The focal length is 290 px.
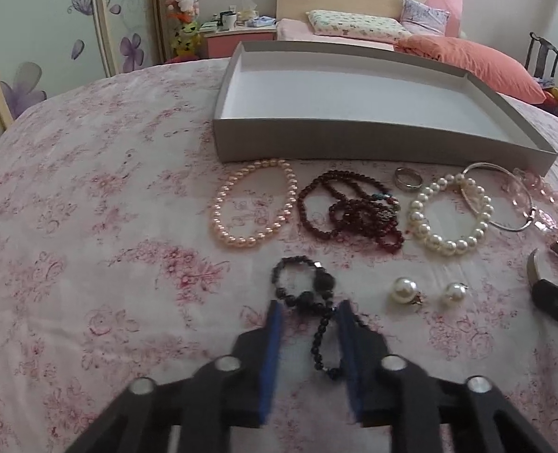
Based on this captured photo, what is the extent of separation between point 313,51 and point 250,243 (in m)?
0.282

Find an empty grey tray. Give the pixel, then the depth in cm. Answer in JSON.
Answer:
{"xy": [358, 141], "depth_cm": 18.3}

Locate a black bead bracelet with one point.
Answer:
(306, 291)

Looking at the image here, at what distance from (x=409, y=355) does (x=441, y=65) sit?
1.271 ft

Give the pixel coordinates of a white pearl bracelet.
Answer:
(451, 216)

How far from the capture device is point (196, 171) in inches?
7.52

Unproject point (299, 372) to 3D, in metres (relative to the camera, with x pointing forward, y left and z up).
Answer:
(0.111, -0.008, -0.062)

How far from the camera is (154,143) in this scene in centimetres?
21.6

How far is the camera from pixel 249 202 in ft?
0.567

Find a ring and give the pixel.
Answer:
(407, 179)

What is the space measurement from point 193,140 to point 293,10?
2051mm

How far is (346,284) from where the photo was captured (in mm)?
137

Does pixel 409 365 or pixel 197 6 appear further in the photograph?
pixel 197 6

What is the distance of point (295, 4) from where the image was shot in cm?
159.1

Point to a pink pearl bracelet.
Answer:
(253,202)

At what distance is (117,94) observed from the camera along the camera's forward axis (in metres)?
0.297

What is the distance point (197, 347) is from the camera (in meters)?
0.117

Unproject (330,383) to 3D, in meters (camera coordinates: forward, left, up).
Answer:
(0.107, -0.021, -0.067)

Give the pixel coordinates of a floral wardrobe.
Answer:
(31, 30)

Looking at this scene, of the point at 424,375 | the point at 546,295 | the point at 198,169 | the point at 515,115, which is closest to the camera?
the point at 424,375

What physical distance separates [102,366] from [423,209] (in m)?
0.208

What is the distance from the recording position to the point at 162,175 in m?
0.190

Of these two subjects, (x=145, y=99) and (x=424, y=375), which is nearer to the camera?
(x=424, y=375)
